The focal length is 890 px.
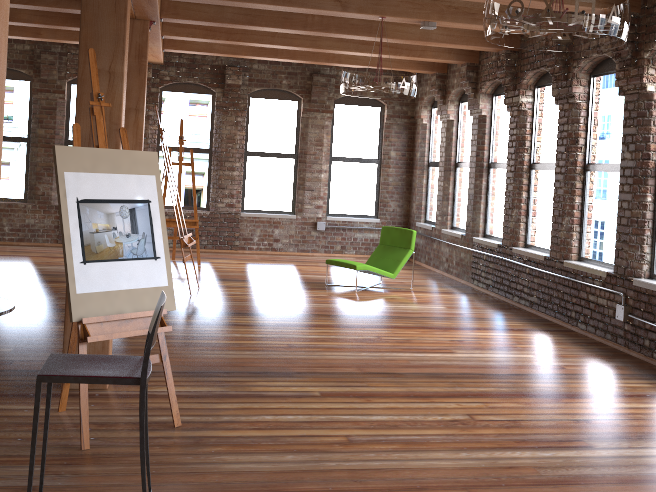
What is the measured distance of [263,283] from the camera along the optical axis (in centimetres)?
1151

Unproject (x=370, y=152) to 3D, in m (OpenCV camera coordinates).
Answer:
(0.76, -1.66, 15.67)

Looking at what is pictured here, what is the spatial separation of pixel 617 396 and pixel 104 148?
3.98 m

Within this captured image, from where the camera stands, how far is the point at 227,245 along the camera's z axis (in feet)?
49.9

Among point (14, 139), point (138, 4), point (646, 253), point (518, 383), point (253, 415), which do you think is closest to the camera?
point (253, 415)

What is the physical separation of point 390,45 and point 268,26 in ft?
7.68

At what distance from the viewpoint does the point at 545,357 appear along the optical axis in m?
7.68

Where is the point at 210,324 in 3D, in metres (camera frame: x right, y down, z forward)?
(-1.10, 0.73, 8.44)

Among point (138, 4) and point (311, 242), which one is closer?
point (138, 4)

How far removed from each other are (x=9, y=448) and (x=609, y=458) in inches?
126

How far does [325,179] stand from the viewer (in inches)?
608

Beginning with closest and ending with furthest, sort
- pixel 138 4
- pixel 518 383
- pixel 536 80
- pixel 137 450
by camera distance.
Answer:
1. pixel 137 450
2. pixel 518 383
3. pixel 138 4
4. pixel 536 80

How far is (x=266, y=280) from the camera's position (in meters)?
11.8

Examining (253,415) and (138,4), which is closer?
(253,415)

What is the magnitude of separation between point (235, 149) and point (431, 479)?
11138 millimetres

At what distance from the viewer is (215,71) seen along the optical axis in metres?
14.9

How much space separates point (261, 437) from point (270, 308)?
14.8ft

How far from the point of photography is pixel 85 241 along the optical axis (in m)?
4.87

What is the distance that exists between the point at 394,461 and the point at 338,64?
9.49 meters

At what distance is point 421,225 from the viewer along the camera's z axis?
14866mm

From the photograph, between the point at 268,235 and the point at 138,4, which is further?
the point at 268,235

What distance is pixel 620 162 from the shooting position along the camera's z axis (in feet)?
27.2

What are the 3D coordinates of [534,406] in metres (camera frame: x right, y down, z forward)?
(1.40, 1.08, 6.02)
